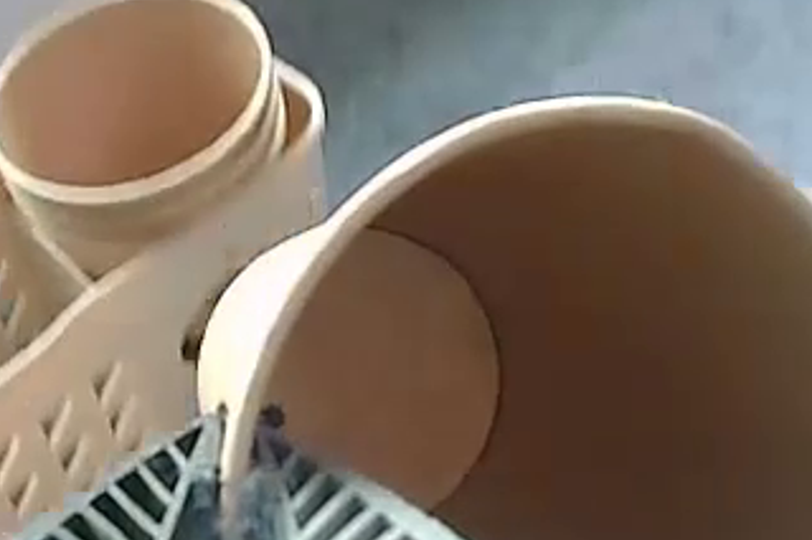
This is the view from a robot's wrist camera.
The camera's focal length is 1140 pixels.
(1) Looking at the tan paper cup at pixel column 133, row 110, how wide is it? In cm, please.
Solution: It measures about 7.5 cm.
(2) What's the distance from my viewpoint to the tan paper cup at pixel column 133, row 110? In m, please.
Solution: Roughly 0.327 m from the viewpoint.
